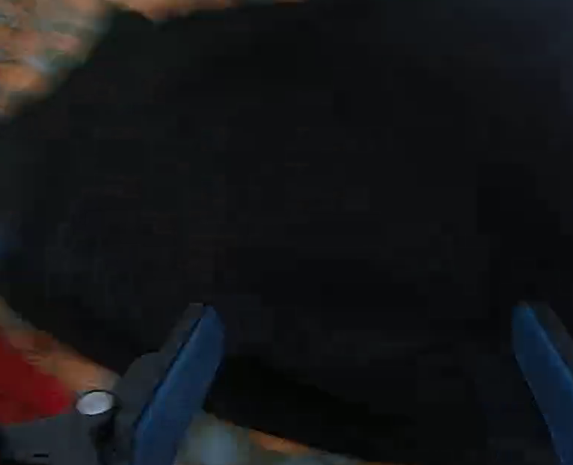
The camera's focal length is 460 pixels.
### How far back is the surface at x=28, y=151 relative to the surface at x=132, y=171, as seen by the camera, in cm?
13.8 cm.

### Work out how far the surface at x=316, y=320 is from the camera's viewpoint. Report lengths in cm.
14.8 cm.

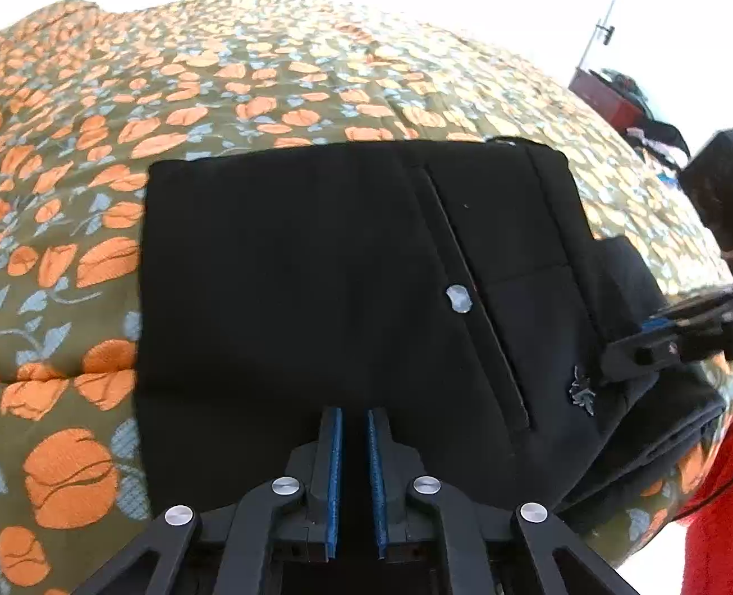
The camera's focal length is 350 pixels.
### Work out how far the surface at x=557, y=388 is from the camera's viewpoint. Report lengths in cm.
14.2 cm.

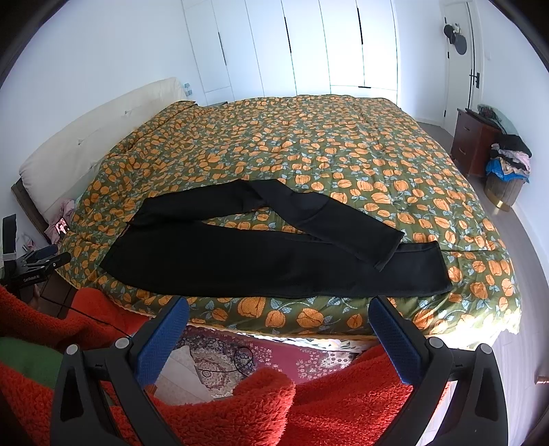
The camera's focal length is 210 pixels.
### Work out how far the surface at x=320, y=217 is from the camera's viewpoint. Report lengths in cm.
49.6 cm.

